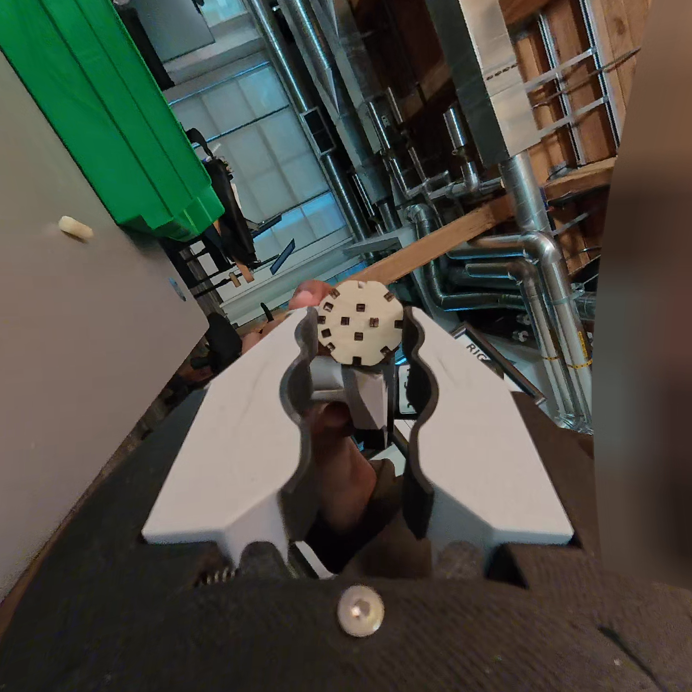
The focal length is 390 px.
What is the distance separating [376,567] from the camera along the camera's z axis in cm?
26.9

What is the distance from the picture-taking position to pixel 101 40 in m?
0.360

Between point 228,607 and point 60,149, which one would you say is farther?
point 60,149

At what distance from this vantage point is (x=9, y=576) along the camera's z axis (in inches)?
4.23

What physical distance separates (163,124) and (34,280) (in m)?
0.258

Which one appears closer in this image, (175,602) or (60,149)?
(175,602)

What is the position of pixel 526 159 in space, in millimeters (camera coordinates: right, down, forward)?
(1231, -1261, 2550)

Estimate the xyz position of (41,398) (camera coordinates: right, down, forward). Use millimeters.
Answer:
(-117, 20, 158)

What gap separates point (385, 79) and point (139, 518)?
530.6cm

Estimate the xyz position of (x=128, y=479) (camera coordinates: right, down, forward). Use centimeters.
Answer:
(-4.0, 2.4, 7.4)

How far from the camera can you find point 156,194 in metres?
0.396

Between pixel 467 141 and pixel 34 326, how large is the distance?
3215 millimetres

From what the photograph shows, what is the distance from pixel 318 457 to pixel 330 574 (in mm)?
145

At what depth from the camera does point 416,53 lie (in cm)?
374.1

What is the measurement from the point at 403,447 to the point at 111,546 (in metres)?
0.784

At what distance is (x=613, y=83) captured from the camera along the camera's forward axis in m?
2.426

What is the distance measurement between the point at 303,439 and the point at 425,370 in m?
0.038

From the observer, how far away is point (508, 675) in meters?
0.044

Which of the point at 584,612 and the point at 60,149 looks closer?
the point at 584,612

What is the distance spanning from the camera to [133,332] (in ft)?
0.939

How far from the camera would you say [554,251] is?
2.416 meters
